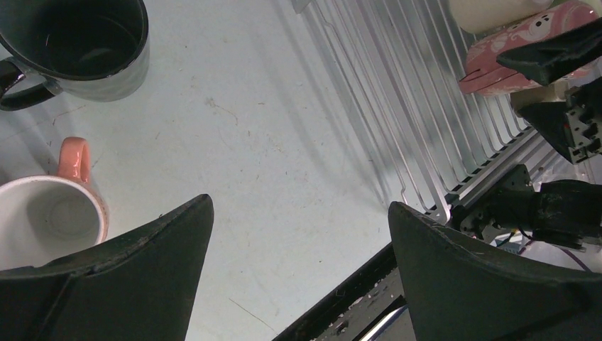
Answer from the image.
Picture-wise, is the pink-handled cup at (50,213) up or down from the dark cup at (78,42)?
Down
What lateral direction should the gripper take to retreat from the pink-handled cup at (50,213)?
Right
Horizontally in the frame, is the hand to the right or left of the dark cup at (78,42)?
Right
